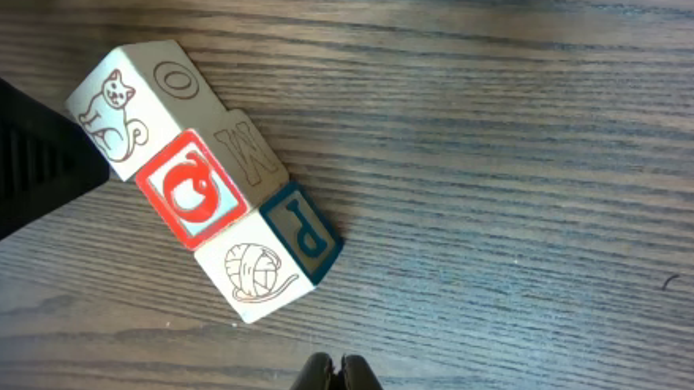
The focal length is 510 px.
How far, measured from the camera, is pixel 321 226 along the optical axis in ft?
0.561

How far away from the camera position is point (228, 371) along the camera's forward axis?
21.5 centimetres

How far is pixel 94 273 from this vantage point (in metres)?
0.219

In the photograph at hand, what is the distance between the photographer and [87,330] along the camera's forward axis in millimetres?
233

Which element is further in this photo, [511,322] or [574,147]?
[511,322]

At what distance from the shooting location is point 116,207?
0.202m

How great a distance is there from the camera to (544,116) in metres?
0.145

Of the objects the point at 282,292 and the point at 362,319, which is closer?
the point at 282,292

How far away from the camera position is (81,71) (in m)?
0.184

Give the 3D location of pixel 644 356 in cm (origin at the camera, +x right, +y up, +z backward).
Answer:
(9.3, -5.0, -16.1)

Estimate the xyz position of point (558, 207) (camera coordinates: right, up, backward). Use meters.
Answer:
(0.062, -0.004, -0.153)

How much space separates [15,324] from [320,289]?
168 mm

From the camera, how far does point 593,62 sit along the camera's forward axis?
13.7cm

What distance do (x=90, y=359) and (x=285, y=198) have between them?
150 mm

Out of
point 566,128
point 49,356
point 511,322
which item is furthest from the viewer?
point 49,356

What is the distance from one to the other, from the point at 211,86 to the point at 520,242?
4.42 inches

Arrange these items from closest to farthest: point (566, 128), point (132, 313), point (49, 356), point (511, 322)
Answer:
point (566, 128)
point (511, 322)
point (132, 313)
point (49, 356)

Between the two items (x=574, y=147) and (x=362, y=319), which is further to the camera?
(x=362, y=319)

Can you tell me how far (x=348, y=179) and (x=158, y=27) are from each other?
0.267ft

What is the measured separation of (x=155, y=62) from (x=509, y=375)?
0.507 feet

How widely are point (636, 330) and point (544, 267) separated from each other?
1.33 inches

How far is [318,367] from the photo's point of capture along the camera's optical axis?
0.283ft

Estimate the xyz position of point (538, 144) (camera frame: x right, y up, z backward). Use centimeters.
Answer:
(5.5, 1.5, -14.8)
